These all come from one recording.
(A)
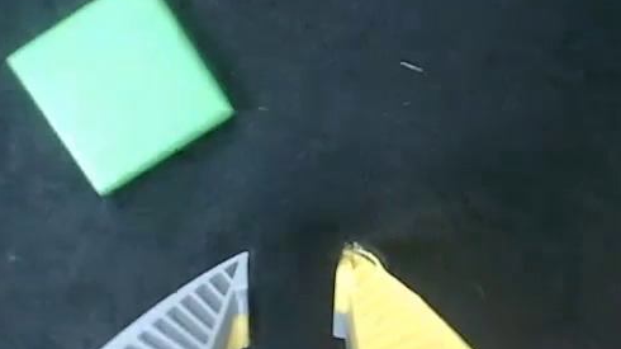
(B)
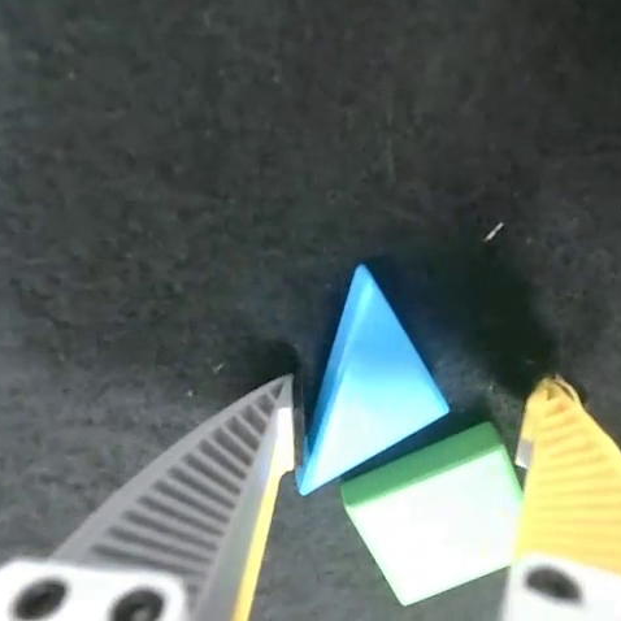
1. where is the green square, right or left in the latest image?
Right
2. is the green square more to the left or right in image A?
Left
